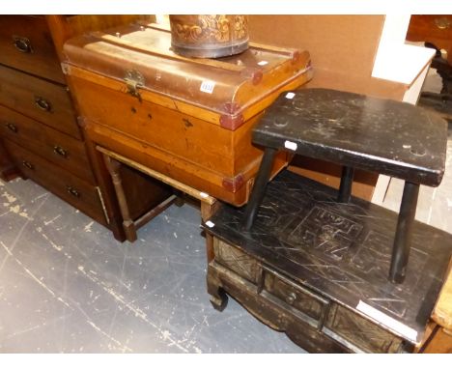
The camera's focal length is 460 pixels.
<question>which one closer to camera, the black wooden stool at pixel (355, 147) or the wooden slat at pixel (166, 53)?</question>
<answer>black wooden stool</answer>
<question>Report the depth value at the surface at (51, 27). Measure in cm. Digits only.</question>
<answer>143.3</answer>
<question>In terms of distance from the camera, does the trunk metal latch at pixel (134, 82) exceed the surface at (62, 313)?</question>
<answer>no</answer>
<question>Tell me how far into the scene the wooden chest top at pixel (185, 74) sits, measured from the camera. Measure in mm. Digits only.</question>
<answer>1226</answer>
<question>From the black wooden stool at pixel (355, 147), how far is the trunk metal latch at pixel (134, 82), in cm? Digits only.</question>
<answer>64.2</answer>
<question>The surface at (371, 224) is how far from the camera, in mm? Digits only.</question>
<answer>1365</answer>
